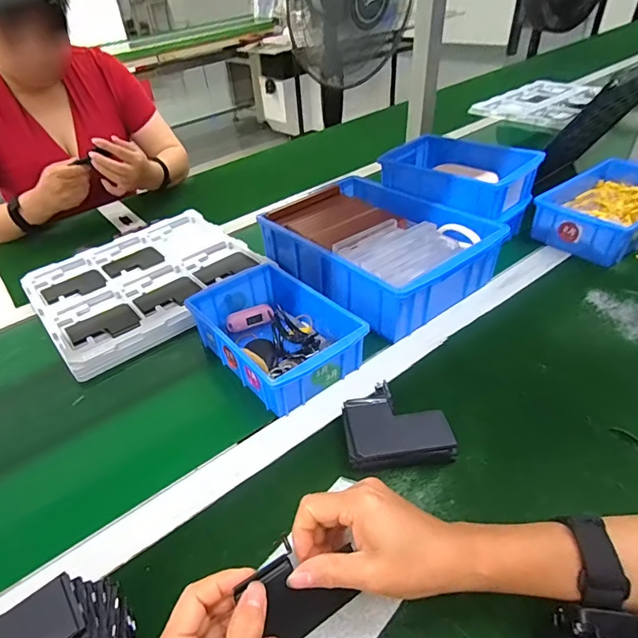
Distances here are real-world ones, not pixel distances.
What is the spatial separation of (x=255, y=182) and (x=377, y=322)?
624 millimetres

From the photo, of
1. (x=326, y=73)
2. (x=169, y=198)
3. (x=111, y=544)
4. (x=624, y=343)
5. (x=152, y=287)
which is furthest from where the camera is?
(x=326, y=73)

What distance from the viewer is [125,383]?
1.809 ft

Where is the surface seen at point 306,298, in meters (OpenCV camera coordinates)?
(-0.018, -0.023, 0.550)

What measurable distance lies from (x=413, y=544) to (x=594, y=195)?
0.71 m

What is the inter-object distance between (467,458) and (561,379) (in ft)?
0.52

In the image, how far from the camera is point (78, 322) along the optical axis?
579 millimetres

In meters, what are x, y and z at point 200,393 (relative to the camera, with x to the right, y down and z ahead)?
(-0.165, 0.104, 0.586)

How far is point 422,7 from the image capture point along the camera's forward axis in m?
0.91

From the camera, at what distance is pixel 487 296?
0.62 meters

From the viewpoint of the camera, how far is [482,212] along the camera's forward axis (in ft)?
2.05

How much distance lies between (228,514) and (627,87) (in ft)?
2.88

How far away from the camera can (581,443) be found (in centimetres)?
42.6

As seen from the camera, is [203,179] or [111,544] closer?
[111,544]

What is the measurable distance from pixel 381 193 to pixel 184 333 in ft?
1.24

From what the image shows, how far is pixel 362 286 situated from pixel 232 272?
226 mm

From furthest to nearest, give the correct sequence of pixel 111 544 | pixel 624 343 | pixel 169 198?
pixel 169 198
pixel 624 343
pixel 111 544

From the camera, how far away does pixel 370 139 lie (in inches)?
41.06

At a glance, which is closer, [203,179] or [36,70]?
[36,70]

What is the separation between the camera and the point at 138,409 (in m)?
0.56

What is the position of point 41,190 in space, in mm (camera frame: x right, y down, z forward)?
(-491, -225, 760)

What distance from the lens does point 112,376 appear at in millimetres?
544

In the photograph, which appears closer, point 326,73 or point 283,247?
point 283,247
